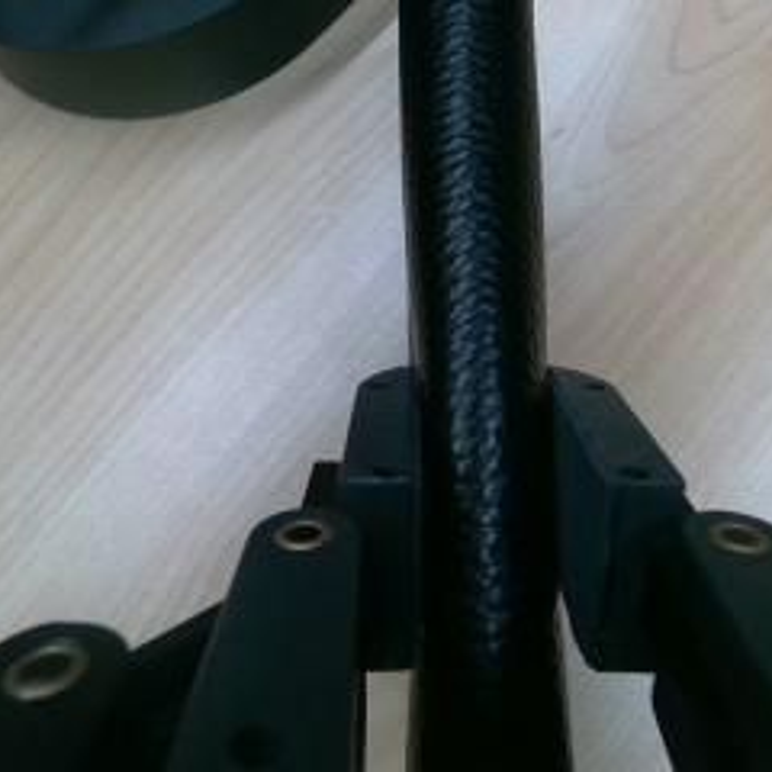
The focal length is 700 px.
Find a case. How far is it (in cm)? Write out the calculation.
Position in the image: (471, 242)
Edges: (420, 386), (549, 385)
Size in the image = √((549 - 420)² + (386 - 385)²) = 129 px
Actual size ≈ 1.8 cm
Depth = focal length × actual size / size in the image = 700 × 1.8 / 129 = 9.8 cm
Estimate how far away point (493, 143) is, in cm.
10.2
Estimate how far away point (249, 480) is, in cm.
18.6
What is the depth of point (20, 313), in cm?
20.6
